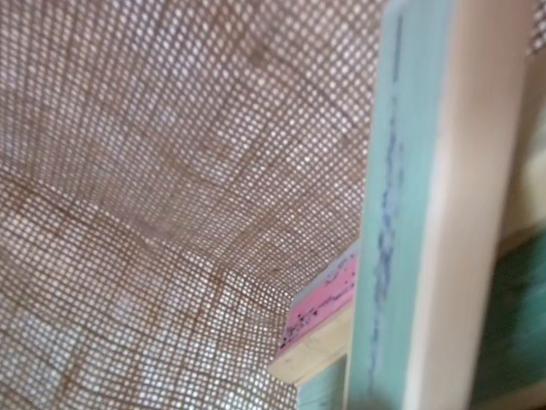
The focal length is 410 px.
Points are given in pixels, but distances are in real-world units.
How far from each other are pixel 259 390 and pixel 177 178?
3.68 inches

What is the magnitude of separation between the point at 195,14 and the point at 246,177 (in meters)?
0.05

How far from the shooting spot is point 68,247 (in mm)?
173

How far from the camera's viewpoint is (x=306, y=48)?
0.10 metres

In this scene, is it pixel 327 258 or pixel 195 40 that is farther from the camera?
pixel 327 258

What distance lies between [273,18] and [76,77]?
0.06 metres

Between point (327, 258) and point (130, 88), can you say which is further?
point (327, 258)

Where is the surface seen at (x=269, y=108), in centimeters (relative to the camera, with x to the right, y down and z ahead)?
(0.0, -2.4, 11.7)

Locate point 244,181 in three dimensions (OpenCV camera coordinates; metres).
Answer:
(-0.009, -0.007, 0.143)

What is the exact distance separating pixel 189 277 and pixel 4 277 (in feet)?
0.22

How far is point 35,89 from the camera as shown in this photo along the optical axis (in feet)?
0.43

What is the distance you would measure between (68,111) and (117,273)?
6.8cm

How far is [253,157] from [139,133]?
1.39 inches

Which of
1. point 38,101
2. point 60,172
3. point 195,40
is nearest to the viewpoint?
point 195,40

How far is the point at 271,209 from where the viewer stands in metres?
0.15

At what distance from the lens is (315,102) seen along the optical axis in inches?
4.43

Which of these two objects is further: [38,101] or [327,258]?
[327,258]

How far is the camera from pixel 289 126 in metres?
0.12

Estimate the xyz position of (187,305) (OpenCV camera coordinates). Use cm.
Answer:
(-3.6, 4.2, 18.4)

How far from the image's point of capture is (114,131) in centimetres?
13.7

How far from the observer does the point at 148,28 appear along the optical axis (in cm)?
10.8

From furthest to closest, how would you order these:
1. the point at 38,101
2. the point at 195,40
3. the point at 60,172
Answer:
1. the point at 60,172
2. the point at 38,101
3. the point at 195,40

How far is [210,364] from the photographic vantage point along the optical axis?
0.18m
